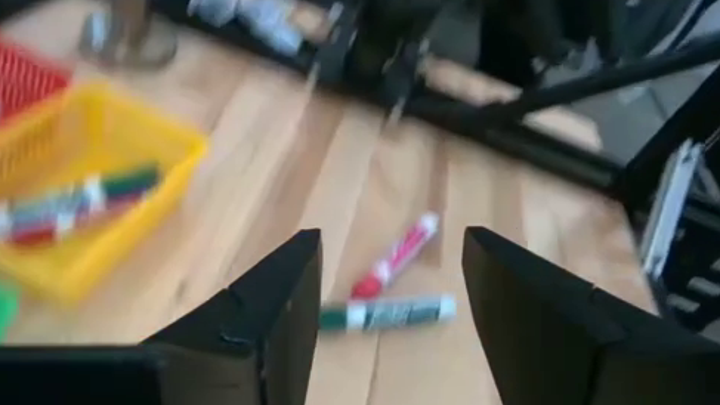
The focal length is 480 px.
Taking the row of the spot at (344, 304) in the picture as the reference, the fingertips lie above it.
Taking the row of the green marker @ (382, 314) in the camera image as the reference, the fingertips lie above it.
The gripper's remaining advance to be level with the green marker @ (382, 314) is 20 cm.
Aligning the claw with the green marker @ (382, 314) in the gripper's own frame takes 1 cm right and 17 cm down.
